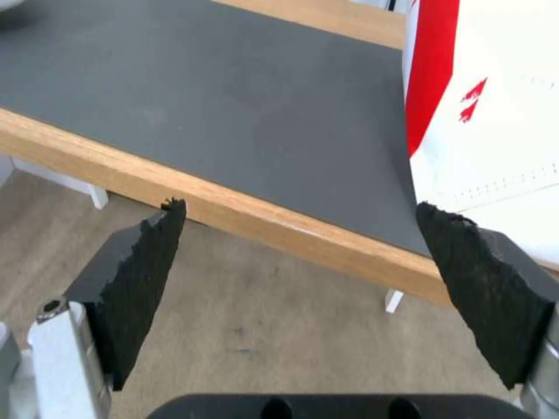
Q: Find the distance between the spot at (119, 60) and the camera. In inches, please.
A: It's about 14.4 in away.
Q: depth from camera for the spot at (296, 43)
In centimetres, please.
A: 46.6 cm, roughly.
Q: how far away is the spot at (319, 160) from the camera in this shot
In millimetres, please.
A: It's 288 mm away.
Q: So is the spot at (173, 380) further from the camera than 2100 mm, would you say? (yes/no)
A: No.
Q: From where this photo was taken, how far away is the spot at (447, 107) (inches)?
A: That's 8.3 in.
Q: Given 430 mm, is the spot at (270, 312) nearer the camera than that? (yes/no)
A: No.
